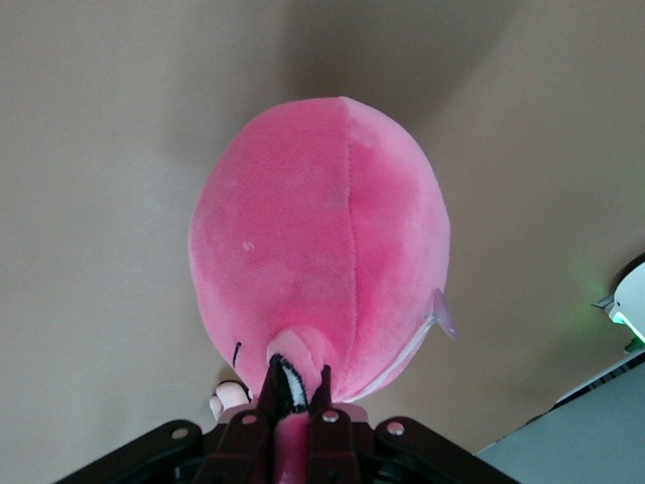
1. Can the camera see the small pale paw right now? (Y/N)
Y.
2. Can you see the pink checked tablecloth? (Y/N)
N.
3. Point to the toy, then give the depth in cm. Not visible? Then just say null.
[323, 253], 15.4 cm
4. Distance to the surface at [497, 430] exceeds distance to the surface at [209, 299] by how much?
Around 73.9 cm deeper.
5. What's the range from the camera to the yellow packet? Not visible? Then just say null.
null
